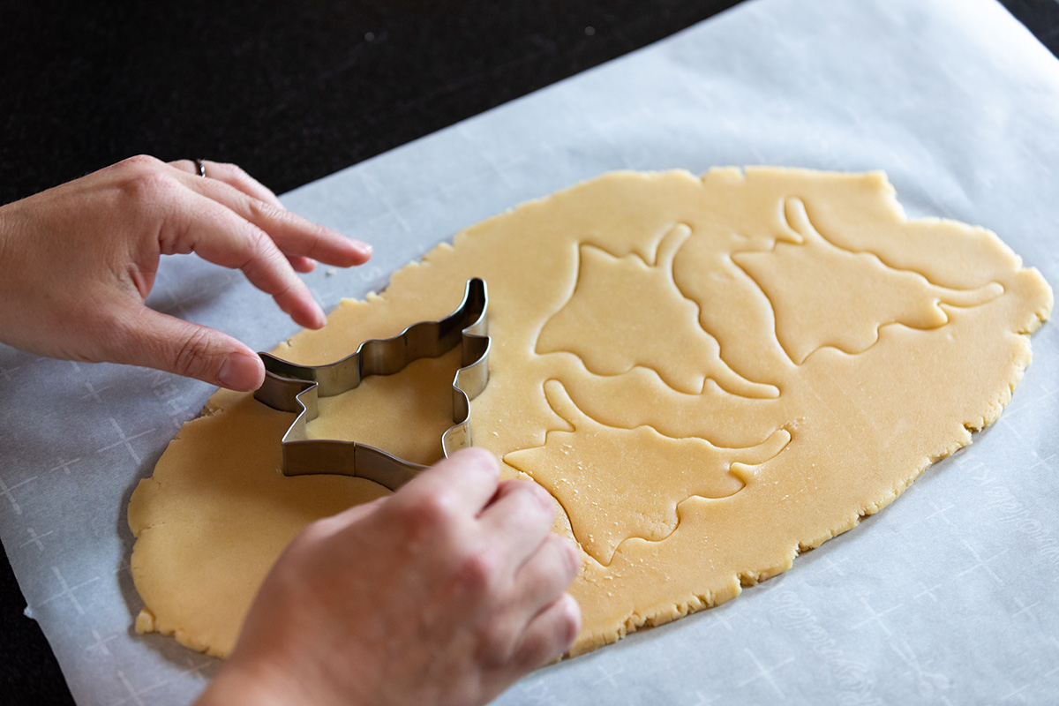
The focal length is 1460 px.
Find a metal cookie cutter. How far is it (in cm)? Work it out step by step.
Pixel: (379, 362)
Endpoints: (281, 442), (487, 337)
Apparent span = sqrt((487 - 281)**2 + (442 - 337)**2) = 231 px
True span ~ 8.5 cm
Distance from the camera = focal length * true span / apparent span = 1460 * 8.5 / 231 = 53.7 cm
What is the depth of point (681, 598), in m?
0.495
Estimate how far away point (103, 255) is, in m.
0.506
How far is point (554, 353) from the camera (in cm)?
55.9
